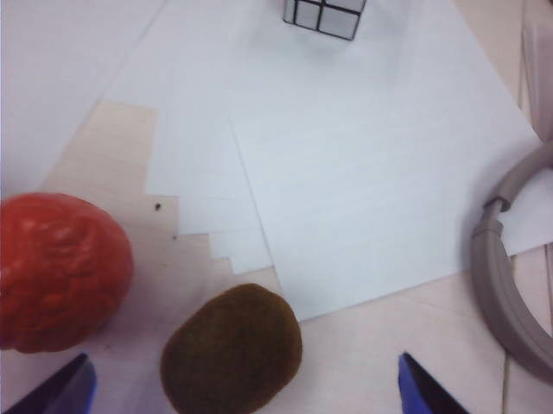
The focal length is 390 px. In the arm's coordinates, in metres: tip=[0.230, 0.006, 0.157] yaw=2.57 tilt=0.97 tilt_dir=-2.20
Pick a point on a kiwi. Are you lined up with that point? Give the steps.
Kiwi: at (232, 349)
Going straight down, the gripper lands at: (247, 367)
Error right in the picture ~ -0.007 m
Error up in the picture ~ 0.007 m
Picture right, in the arm's axes = (cos(yaw), sin(yaw)) = (cos(2.57), sin(2.57)) = (-0.841, 0.541)
Picture up, in the arm's axes = (-sin(yaw), cos(yaw)) = (-0.541, -0.841)
Move = error right * picture right + error up * picture up = -0.007 * (-0.841, 0.541) + 0.007 * (-0.541, -0.841) = (0.002, -0.010) m
New position = tip + move = (0.230, 0.006) + (0.002, -0.010) = (0.232, -0.004) m
Length of the move = sqrt(0.002**2 + (-0.010)**2) = 0.010 m
Lined up (within 0.02 m)? 0.010 < 0.02, so yes
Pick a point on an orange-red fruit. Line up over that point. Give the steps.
Orange-red fruit: at (60, 272)
Going straight down, the gripper lands at: (247, 367)
Error right in the picture ~ -0.078 m
Error up in the picture ~ 0.035 m
Picture right, in the arm's axes = (cos(yaw), sin(yaw)) = (cos(2.57), sin(2.57)) = (-0.841, 0.541)
Picture up, in the arm's axes = (-sin(yaw), cos(yaw)) = (-0.541, -0.841)
Move = error right * picture right + error up * picture up = -0.078 * (-0.841, 0.541) + 0.035 * (-0.541, -0.841) = (0.047, -0.072) m
New position = tip + move = (0.230, 0.006) + (0.047, -0.072) = (0.277, -0.066) m
Length of the move = sqrt(0.047**2 + (-0.072)**2) = 0.086 m
Already lined up (within 0.02 m)? 0.086 >= 0.02, so no
